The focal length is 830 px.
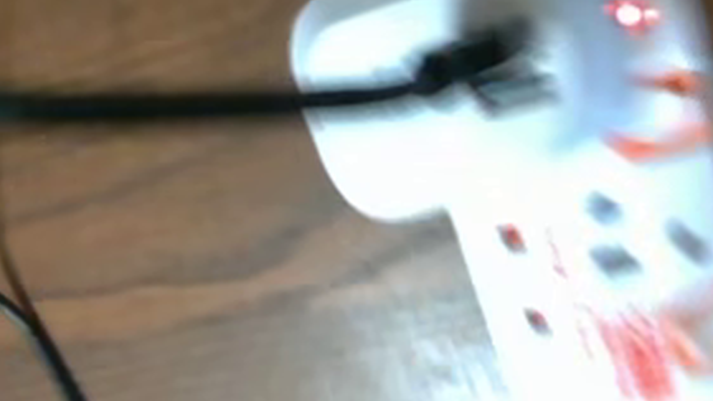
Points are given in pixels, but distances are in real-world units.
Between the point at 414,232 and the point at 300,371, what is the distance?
0.063 meters

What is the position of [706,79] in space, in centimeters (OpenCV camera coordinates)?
(8.2, -2.8, 18.7)

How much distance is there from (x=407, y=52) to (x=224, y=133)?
97mm

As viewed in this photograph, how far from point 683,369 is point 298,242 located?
11.4 cm

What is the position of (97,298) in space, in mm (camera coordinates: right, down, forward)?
(-86, 32, 282)

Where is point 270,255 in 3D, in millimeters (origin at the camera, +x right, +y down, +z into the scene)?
(-26, 17, 256)

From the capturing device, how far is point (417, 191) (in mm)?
177

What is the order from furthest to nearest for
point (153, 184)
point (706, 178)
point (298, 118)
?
point (153, 184) > point (298, 118) > point (706, 178)

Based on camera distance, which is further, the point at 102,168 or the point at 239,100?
the point at 102,168

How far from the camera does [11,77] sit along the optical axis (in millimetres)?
265

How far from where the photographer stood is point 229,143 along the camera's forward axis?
0.248m

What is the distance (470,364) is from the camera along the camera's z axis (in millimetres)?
245

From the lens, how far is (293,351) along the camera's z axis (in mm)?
263

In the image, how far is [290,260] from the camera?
0.254 metres

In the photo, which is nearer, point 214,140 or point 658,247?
point 658,247

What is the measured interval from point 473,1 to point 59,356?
0.209m

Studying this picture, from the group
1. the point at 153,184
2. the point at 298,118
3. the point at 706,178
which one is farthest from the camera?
the point at 153,184

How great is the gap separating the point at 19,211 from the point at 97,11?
76mm

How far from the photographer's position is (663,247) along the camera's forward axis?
0.195 meters

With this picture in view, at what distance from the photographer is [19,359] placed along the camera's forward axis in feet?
0.987

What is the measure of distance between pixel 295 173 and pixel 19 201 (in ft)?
0.329

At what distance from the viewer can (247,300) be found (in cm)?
26.3

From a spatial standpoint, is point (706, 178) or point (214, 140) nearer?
point (706, 178)
